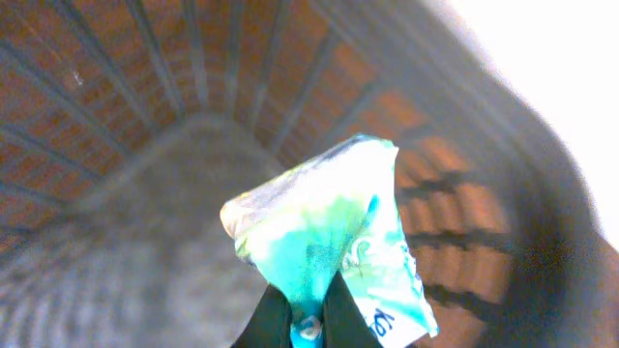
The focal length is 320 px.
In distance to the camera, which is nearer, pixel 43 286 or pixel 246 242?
pixel 246 242

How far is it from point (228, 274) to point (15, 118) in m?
0.213

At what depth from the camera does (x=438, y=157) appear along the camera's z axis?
18.0cm

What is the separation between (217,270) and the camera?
0.320 metres

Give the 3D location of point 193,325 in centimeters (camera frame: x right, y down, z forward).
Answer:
(-11.5, 14.8, 30.6)

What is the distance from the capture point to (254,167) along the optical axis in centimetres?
34.8

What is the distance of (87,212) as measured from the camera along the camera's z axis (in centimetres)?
30.0

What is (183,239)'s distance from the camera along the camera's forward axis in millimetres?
318

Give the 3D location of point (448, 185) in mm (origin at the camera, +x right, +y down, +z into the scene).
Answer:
(82, 6, 187)

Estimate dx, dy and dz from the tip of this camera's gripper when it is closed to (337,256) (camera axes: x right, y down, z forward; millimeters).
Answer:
(8, -13, -15)

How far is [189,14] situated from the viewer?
0.213 metres

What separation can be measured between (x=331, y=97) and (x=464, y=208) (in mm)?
107

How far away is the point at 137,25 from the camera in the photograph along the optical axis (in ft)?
0.658

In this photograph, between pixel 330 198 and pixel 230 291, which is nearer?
pixel 330 198

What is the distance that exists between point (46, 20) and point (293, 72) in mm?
136

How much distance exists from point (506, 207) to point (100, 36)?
251 millimetres

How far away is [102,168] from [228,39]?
0.576 feet

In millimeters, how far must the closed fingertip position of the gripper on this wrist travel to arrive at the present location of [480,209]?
126

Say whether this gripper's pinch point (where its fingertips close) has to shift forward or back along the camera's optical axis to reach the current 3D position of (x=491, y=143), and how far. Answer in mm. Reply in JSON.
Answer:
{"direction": "forward", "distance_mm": 52}

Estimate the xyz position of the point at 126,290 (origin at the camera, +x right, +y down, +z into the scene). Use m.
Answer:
(-0.177, 0.112, 0.300)

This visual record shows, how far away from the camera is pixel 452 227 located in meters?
0.194

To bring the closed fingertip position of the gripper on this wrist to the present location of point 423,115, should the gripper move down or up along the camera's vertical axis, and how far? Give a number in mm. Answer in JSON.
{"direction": "up", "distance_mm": 65}

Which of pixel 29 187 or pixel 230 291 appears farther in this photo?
pixel 230 291

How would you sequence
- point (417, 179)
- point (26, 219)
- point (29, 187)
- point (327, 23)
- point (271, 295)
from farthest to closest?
point (26, 219) → point (29, 187) → point (417, 179) → point (327, 23) → point (271, 295)

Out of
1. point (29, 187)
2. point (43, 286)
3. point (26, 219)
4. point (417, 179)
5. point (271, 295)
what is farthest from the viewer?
point (43, 286)

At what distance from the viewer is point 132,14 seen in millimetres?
191

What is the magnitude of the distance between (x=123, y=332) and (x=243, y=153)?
8.17 inches
